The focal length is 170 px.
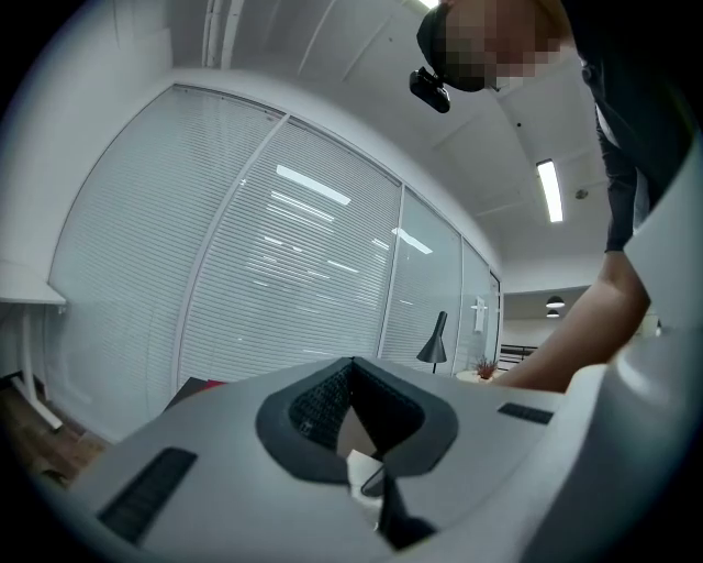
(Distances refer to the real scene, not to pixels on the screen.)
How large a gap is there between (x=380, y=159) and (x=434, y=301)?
136.2 cm

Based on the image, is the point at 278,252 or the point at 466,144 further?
the point at 466,144

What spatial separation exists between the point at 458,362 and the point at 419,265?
1.310m

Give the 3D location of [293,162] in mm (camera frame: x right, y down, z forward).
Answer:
(-359, -736, 876)

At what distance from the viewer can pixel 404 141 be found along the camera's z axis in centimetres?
152.6

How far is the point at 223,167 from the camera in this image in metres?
0.666

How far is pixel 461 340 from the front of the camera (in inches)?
66.40

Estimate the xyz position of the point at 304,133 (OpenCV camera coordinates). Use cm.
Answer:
(-33.0, -103.8, 92.6)

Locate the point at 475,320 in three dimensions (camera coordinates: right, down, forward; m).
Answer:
(1.677, 0.546, 1.928)

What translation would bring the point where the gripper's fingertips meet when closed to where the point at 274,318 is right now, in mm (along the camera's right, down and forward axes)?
(-390, 134, 656)

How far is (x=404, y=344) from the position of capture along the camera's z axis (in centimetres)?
117.5

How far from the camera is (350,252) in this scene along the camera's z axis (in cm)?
102.0

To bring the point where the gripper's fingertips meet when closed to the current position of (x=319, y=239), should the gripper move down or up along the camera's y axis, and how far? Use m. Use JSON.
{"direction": "up", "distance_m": 0.289}

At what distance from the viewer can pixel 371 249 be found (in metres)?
1.105

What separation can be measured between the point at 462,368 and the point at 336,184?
2.390 metres

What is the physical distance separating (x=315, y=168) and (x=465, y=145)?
91.36 inches

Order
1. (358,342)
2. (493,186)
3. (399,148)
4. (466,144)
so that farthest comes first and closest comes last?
1. (493,186)
2. (466,144)
3. (399,148)
4. (358,342)

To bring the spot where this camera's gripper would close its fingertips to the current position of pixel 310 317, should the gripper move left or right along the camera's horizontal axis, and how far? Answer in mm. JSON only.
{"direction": "left", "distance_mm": 227}

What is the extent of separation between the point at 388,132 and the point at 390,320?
6.143 ft

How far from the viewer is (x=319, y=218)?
0.933 meters

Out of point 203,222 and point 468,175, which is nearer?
point 203,222

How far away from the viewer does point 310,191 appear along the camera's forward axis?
0.918 m

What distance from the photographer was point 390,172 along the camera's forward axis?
1265mm

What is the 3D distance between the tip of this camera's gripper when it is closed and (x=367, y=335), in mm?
966

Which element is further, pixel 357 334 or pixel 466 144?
pixel 466 144

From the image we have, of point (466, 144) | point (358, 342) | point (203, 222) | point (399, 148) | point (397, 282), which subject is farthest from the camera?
point (466, 144)

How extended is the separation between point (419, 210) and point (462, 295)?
1.121m
